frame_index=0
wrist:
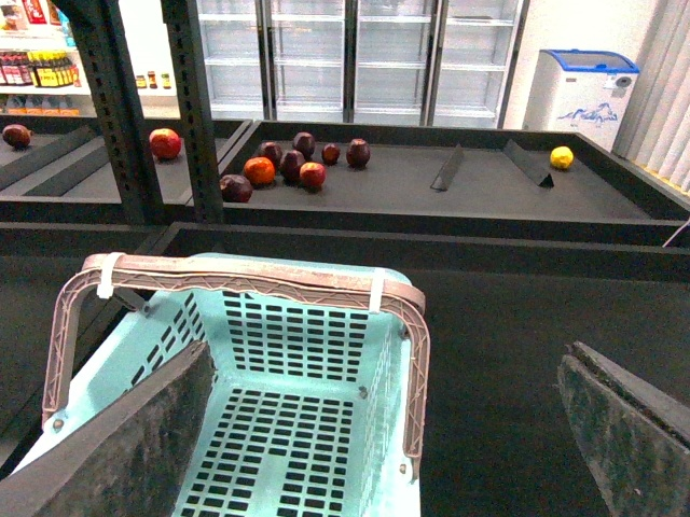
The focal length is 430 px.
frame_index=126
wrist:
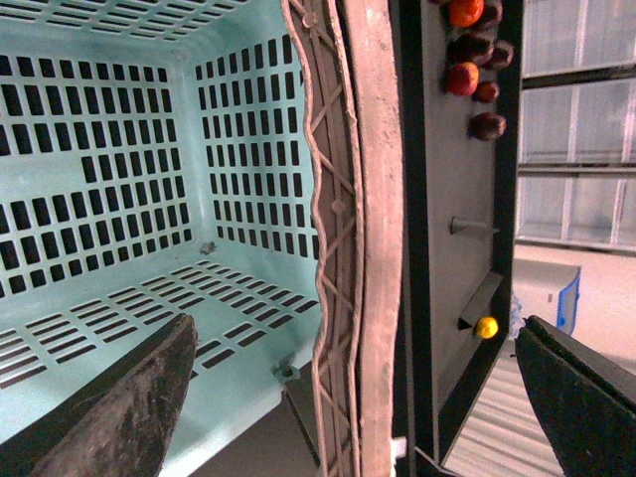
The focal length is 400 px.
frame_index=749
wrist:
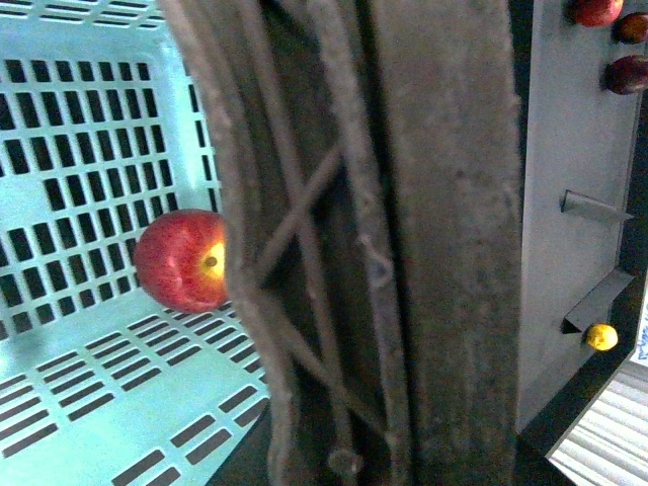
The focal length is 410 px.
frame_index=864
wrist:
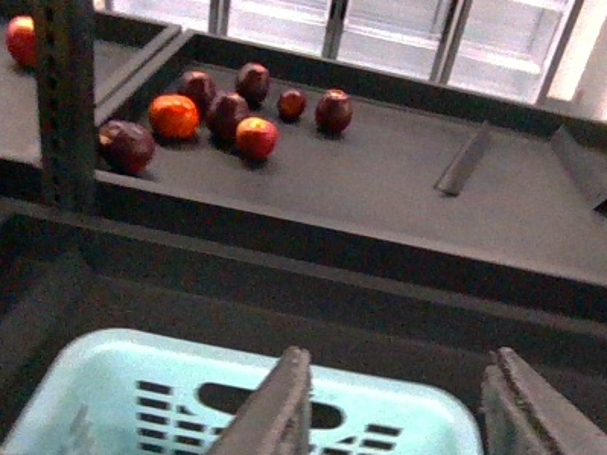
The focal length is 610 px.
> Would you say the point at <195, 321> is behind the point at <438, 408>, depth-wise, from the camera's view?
Yes.
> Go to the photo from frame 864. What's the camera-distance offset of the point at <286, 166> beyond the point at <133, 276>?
36.1 cm.
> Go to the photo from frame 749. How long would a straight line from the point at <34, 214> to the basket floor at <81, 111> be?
7.2 cm.
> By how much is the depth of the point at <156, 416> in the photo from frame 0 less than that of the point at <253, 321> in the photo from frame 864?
65.8 cm.
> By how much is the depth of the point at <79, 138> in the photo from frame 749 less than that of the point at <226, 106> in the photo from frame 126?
10.8 cm.
